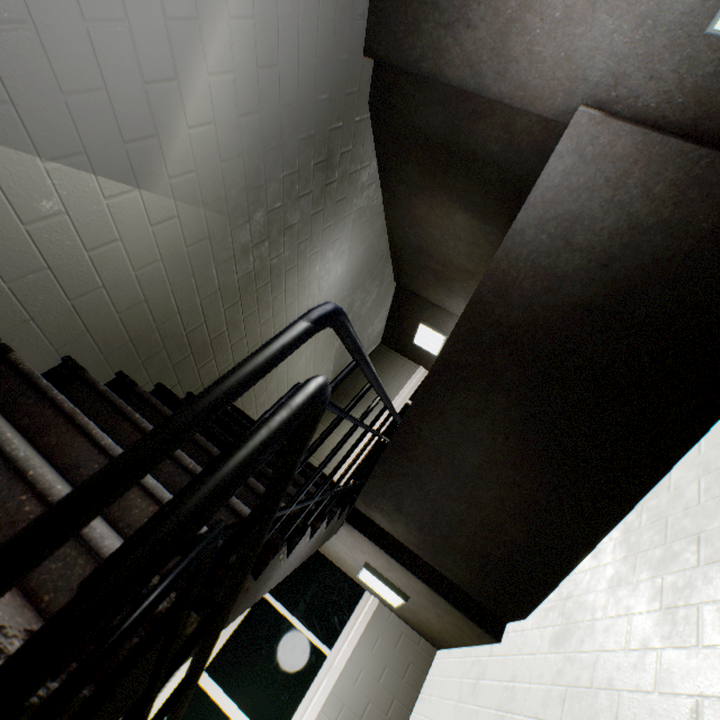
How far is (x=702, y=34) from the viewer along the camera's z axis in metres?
1.67

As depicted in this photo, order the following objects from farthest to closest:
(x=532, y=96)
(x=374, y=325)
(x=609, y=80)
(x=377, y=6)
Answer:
(x=374, y=325) > (x=377, y=6) > (x=532, y=96) > (x=609, y=80)

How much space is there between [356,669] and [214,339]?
3.72 m

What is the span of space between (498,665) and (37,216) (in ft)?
12.5

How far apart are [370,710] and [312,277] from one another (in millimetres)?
4357

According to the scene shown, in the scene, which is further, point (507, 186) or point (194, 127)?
point (507, 186)

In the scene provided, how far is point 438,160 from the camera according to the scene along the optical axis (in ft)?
9.66

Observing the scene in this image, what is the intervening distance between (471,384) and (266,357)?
208 cm

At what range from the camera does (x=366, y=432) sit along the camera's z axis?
6.62 ft

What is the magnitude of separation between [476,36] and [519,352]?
1.91m

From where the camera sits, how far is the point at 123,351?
7.07 ft

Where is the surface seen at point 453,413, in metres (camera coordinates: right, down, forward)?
(0.68, 0.38, 2.59)

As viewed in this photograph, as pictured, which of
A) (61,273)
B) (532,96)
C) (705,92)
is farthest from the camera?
(532,96)

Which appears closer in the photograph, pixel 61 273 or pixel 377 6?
pixel 61 273

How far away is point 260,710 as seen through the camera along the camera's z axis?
3.62 metres

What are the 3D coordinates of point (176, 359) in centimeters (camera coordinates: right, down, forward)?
(-131, 0, 256)

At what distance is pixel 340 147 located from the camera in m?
2.86

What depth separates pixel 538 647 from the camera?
7.55 ft

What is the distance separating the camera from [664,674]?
1.43 metres

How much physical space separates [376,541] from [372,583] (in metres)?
0.94

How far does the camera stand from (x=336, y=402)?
19.3ft

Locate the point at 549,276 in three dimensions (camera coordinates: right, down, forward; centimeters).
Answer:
(115, -51, 219)

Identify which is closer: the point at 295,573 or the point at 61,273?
the point at 61,273
